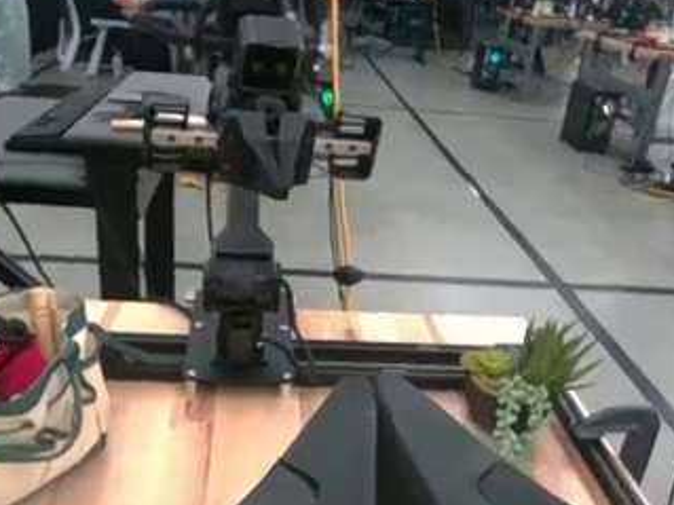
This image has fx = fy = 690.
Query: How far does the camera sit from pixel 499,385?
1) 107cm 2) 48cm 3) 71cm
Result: 3
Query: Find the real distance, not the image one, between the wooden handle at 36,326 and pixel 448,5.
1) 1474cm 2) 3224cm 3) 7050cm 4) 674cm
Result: 4
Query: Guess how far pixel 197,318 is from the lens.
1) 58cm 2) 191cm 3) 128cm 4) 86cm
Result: 4
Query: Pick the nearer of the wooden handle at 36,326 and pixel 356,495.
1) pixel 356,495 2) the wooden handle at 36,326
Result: 1
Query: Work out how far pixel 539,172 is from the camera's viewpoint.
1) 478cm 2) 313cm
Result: 1
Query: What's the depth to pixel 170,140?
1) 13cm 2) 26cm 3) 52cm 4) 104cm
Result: 3
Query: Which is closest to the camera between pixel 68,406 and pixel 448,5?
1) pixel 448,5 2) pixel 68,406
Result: 2
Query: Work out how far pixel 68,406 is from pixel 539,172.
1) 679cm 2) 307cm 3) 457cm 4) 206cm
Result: 3
